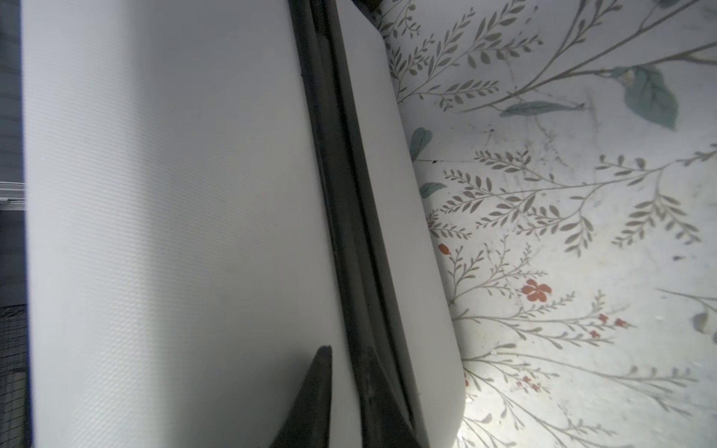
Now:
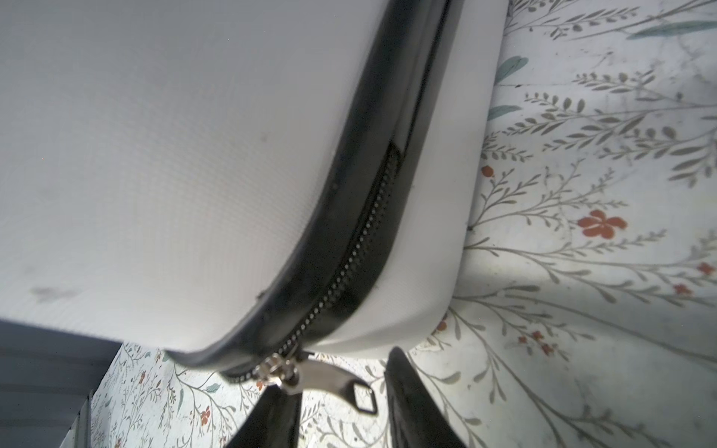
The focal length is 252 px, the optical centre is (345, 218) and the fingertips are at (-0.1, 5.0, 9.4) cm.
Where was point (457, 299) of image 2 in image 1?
[467, 361]
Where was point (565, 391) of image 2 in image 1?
[555, 413]
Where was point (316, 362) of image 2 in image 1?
out of view
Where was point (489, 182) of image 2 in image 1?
[449, 259]
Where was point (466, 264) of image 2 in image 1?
[461, 332]
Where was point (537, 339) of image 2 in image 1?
[527, 382]
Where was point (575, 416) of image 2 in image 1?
[565, 427]
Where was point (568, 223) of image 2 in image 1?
[515, 292]
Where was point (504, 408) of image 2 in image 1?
[526, 431]
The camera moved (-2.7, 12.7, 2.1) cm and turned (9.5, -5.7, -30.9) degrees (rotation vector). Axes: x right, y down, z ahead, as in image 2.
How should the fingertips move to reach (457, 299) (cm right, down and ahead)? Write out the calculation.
In image 1: (467, 361)
Lens distortion: small
Without the rotation = (467, 361) rotated by (-9.5, 5.7, 30.9) degrees = (396, 489)
Parallax in y = 489 - 299 = 190 px
Pixels from centre = 489 - 218 = 271 px
Depth = (focal length * move down - pixels from centre * move ahead) / parallax = (252 * 12.7 - 271 * 2.1) / 190 = (3200.4 - 569.1) / 190 = 2631.3 / 190 = 13.8 cm
Right of the camera ≈ 6.1 cm
Down from the camera ≈ 4.2 cm
Offset = (right, down, depth) - fingertips = (6.1, 4.2, 13.8) - (-0.1, 5.0, 9.4) = (6.2, -0.8, 4.4) cm
If I closed now, would that point be between the fingertips? no
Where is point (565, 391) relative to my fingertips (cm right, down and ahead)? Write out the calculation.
In image 1: (555, 413)
Lens distortion: small
Without the rotation = (555, 413) rotated by (-9.5, 5.7, 30.9) degrees = (464, 631)
Parallax in y = 631 - 391 = 240 px
Pixels from centre = 631 - 218 = 413 px
Depth = (focal length * move down - pixels from centre * move ahead) / parallax = (252 * 12.7 - 413 * 2.1) / 240 = (3200.4 - 867.3) / 240 = 2333.1 / 240 = 9.7 cm
Right of the camera ≈ 8.5 cm
Down from the camera ≈ 6.3 cm
Offset = (right, down, depth) - fingertips = (8.5, 6.3, 9.7) - (-0.1, 5.0, 9.4) = (8.6, 1.3, 0.3) cm
If I closed now, would that point be between the fingertips? no
